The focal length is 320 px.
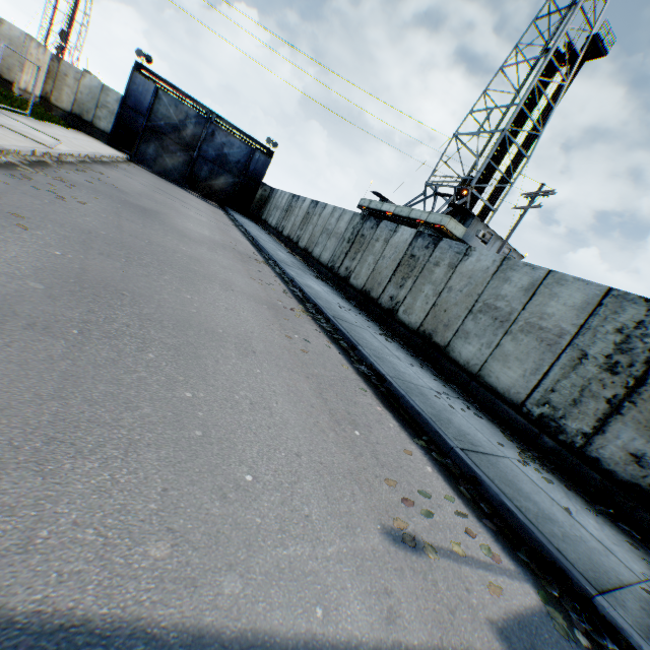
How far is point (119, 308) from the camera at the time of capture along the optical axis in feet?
12.5

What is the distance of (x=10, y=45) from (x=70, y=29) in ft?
226

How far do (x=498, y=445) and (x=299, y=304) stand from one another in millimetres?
5589

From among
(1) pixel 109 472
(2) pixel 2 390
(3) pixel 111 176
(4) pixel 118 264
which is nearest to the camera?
(1) pixel 109 472

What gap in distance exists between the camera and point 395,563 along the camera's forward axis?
96.5 inches

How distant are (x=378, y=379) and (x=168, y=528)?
4.73 meters

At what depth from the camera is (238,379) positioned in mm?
3713

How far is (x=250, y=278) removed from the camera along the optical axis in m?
8.68

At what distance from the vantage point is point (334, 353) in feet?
21.0

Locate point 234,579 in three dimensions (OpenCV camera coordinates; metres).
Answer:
(-0.50, 1.40, 1.79)

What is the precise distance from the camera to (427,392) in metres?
6.46

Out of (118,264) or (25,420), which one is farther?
(118,264)

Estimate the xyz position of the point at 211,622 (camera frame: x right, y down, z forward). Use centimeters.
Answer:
(-55, 143, 156)

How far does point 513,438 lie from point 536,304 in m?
2.97

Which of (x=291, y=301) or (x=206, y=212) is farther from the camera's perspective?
(x=206, y=212)

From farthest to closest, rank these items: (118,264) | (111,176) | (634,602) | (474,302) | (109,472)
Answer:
1. (111,176)
2. (474,302)
3. (118,264)
4. (634,602)
5. (109,472)

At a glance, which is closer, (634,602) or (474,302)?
(634,602)

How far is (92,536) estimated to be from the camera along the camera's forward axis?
5.37ft

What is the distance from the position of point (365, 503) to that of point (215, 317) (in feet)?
11.3

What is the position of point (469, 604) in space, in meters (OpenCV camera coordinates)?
(1.09, 2.11, 2.45)

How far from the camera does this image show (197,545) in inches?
72.8

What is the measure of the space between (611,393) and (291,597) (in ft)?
21.3

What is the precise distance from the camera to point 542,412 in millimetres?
6461
